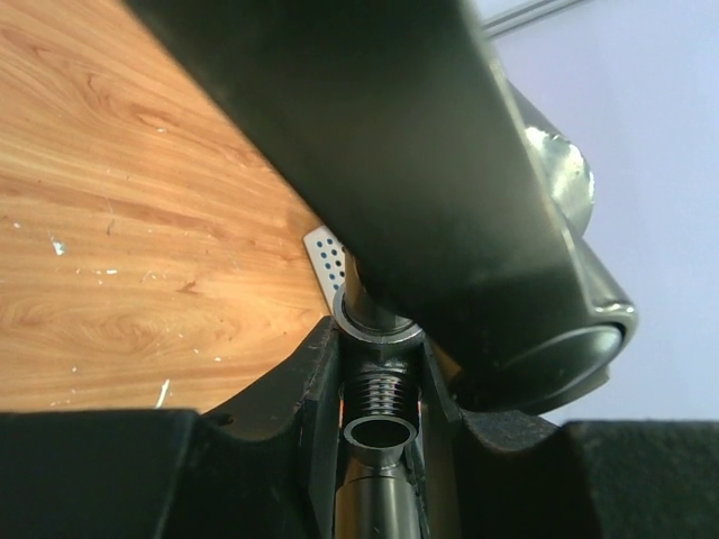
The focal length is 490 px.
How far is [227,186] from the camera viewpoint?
0.521m

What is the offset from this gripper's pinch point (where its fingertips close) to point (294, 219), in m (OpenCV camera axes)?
(-0.088, -0.083, 0.472)

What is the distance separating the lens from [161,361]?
1.318 ft

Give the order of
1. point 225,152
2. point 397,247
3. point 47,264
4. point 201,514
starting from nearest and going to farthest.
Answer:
point 201,514, point 397,247, point 47,264, point 225,152

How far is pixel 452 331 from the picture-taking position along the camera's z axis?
0.090 meters

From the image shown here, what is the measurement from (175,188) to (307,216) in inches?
8.53

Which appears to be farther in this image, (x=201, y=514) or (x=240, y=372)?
(x=240, y=372)

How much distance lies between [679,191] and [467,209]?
85.6 centimetres

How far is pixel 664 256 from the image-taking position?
2.492 ft

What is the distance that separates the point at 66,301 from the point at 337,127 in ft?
1.138

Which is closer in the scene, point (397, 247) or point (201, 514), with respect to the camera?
point (201, 514)

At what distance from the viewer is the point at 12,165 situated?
13.15 inches

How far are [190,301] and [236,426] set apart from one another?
1.297ft

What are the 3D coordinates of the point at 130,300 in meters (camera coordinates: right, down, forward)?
(-0.179, 0.024, 0.389)

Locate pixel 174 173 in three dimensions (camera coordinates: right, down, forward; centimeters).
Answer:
(-17.2, -8.9, 46.0)

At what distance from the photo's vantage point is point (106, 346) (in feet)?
1.191

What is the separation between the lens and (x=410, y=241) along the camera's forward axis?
0.257 feet

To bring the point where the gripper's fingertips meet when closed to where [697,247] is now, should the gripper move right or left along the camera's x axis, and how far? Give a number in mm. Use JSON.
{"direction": "right", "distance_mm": 531}

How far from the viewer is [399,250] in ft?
0.259

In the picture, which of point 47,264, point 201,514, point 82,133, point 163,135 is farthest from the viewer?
point 163,135

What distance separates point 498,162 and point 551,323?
0.036 m

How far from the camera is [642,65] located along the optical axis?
2.642 feet

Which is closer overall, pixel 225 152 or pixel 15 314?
pixel 15 314

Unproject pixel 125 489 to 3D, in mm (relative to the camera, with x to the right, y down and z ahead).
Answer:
(-15, 14, 32)

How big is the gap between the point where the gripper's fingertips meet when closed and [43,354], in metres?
0.278

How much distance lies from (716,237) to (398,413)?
0.827 metres

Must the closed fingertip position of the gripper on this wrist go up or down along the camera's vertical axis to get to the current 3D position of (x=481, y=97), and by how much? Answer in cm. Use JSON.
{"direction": "up", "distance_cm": 4.5}
